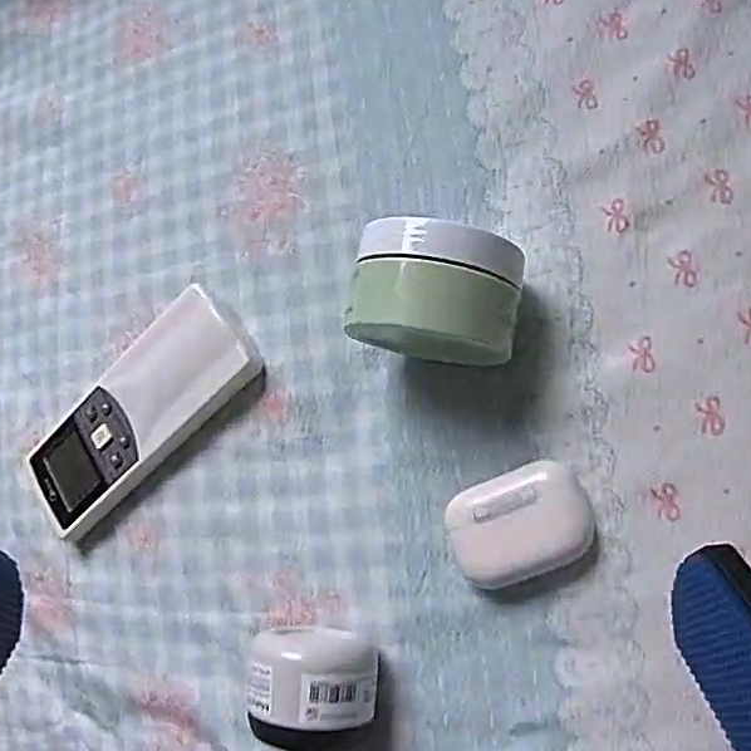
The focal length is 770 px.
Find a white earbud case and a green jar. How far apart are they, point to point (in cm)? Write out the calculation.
White earbud case: pixel (518, 524), depth ≈ 29.6 cm
Green jar: pixel (436, 293), depth ≈ 28.1 cm
Gap in the image plane ≈ 9.7 cm
Depth gap = 29.6 - 28.1 = 1.5 cm
Total distance = sqrt(gap in the image plane^2 + depth gap^2) = sqrt(9.7^2 + 1.5^2) = 9.8 cm
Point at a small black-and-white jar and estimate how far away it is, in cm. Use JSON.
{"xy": [314, 687], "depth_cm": 28.7}
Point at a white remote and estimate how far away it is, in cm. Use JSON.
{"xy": [147, 428], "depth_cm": 37.9}
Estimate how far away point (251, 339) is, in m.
0.382
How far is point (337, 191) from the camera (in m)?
0.375
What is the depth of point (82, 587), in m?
0.399
